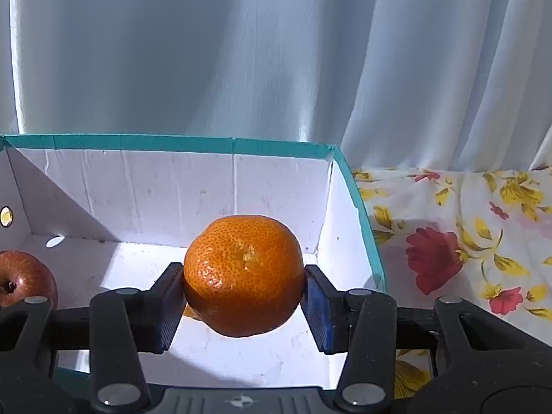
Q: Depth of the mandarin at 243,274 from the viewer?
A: 12.0 centimetres.
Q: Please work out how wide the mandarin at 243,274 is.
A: 3.8 centimetres.
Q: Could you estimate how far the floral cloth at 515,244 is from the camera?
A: 35.5 centimetres.
